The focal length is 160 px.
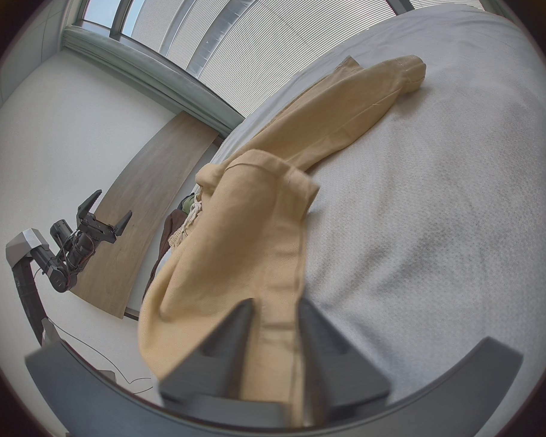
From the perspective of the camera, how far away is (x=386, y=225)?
0.223ft

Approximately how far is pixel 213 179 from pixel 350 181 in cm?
18.8

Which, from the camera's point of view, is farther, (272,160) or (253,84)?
(253,84)

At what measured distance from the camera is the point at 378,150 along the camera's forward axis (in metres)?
0.089

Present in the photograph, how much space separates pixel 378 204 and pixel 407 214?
0.057 feet

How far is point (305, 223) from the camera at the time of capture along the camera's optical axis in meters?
0.105

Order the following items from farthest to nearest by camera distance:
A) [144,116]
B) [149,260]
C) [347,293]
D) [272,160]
[144,116], [149,260], [272,160], [347,293]

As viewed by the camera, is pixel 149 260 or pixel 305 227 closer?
pixel 305 227

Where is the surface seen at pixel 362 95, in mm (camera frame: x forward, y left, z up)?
(92, -70, 97)

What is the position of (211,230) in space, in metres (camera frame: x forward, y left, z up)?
(0.091, 0.038, -0.008)

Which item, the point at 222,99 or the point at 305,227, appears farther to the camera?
the point at 222,99

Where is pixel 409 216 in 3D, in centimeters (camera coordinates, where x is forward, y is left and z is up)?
(6.0, -6.6, 0.1)

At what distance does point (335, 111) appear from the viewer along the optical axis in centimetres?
10.9

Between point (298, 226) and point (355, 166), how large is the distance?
0.060m

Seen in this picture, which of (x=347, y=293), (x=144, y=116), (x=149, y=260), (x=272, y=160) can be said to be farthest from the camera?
(x=144, y=116)

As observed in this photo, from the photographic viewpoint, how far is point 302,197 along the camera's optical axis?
98 mm

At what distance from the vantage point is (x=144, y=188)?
783 mm

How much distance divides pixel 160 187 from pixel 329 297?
3.658ft

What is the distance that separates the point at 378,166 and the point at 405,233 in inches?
1.87

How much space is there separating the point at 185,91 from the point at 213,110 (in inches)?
10.55

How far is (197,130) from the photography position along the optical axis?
1.108 metres

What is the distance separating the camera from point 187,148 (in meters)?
1.031

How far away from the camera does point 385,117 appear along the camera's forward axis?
0.298ft
